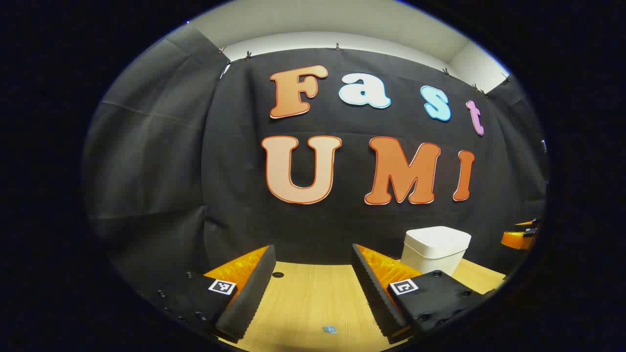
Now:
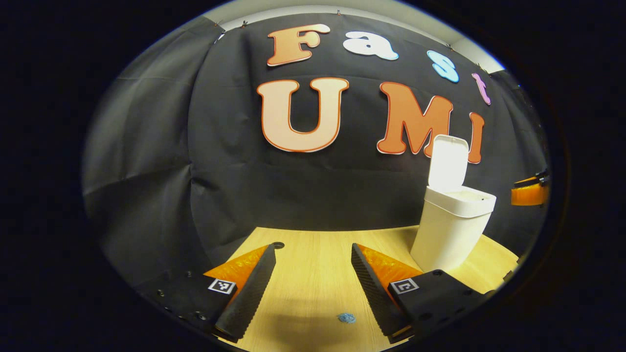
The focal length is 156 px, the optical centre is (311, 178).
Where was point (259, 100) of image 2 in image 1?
[264, 153]
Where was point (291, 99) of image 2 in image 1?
[291, 156]
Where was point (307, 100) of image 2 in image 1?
[305, 157]
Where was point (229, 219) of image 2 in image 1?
[236, 252]
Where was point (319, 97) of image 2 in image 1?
[315, 156]
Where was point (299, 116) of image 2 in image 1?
[298, 172]
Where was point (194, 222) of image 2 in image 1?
[206, 253]
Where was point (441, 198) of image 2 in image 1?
[414, 245]
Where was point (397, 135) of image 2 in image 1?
[383, 188]
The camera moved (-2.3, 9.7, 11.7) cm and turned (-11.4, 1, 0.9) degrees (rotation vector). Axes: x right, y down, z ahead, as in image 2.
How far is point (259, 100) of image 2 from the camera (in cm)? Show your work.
In image 1: (264, 153)
Lens distortion: too large to triangulate
Estimated depth ≈ 58.9 cm
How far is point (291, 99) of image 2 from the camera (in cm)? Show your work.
In image 1: (291, 156)
Lens distortion: too large to triangulate
Estimated depth ≈ 54.0 cm
